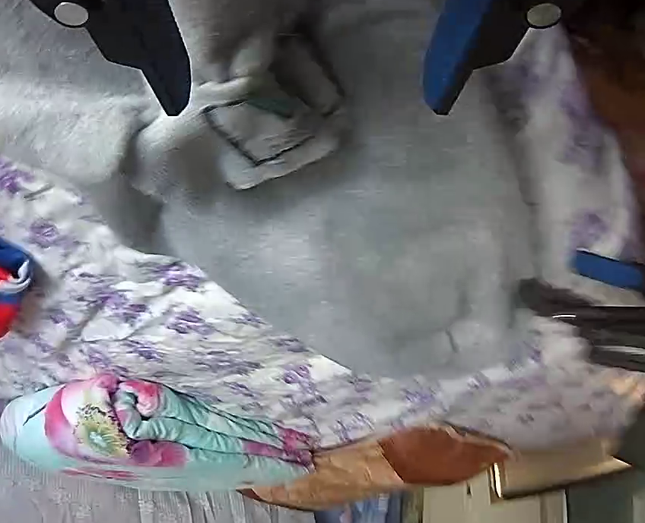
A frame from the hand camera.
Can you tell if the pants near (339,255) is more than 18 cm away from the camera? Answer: yes
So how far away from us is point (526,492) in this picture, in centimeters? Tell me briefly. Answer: Its depth is about 145.7 cm.
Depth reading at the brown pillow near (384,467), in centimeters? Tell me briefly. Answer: Approximately 79.6 cm.
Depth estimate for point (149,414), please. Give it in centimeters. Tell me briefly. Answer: 58.7 cm, roughly.
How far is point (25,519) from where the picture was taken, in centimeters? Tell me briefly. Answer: 67.7 cm from the camera.
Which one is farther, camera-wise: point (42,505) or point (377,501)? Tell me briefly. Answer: Farther: point (377,501)
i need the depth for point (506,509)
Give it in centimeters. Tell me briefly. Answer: Somewhere near 150.7 cm.
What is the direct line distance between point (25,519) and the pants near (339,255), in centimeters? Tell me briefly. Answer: They're about 87.2 cm apart.
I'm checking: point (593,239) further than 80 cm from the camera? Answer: no
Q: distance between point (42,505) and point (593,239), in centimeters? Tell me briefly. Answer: Roughly 99.9 cm in a straight line.
